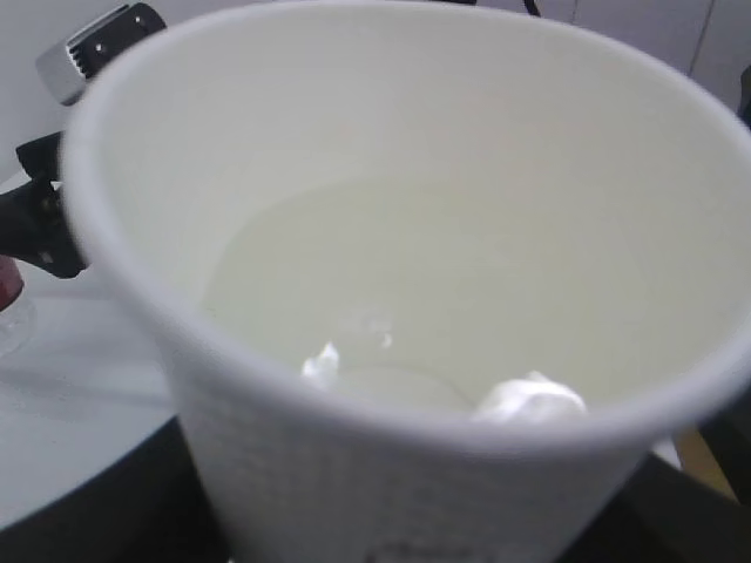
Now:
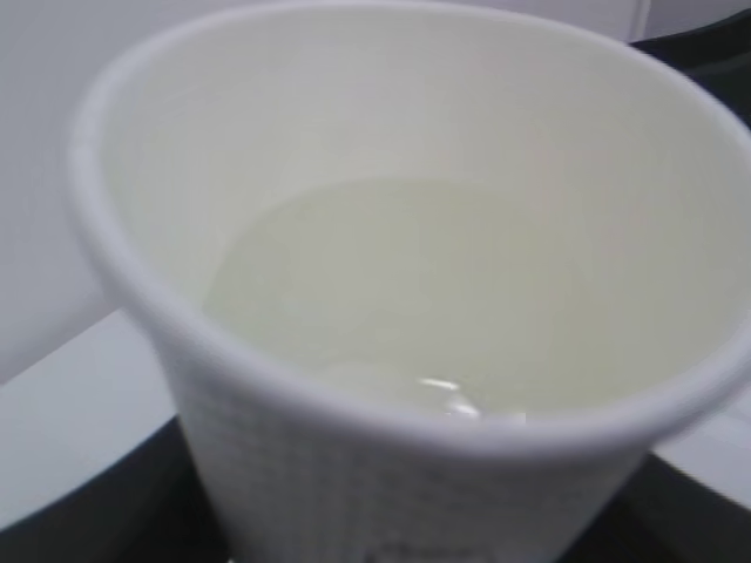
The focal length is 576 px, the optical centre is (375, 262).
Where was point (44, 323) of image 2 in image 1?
out of view
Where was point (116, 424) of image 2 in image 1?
out of view
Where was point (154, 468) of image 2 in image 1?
on the gripper
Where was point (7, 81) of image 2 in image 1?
out of view
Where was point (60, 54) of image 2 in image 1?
out of view
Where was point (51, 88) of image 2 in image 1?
out of view
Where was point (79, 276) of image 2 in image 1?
out of view
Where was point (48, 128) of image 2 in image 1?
out of view
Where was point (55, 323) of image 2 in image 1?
out of view
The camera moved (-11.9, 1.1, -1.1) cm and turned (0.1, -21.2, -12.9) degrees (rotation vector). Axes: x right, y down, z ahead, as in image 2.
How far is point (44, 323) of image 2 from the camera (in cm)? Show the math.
Same point in image 1: out of view, so can't triangulate
Depth by eye ≈ 41.1 cm
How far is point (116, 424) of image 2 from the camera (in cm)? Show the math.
Same point in image 1: out of view, so can't triangulate
Depth by eye ≈ 35.2 cm
